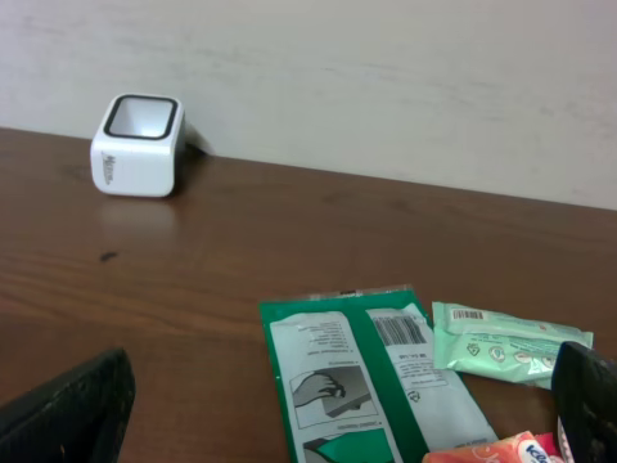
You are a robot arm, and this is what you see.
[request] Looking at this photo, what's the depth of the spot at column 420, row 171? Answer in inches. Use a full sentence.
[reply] The spot at column 420, row 171 is at a depth of 24.1 in.
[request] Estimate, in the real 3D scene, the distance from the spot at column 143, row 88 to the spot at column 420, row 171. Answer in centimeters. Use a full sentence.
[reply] The estimated distance from the spot at column 420, row 171 to the spot at column 143, row 88 is 41.0 cm.
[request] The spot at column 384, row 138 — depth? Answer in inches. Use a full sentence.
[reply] The depth of the spot at column 384, row 138 is 23.3 in.
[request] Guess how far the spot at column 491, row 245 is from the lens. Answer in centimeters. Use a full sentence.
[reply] The depth of the spot at column 491, row 245 is 48.5 cm.
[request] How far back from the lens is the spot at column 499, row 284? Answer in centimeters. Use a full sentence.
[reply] The spot at column 499, row 284 is at a depth of 41.8 cm.
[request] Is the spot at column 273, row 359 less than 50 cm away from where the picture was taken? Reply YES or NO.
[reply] YES
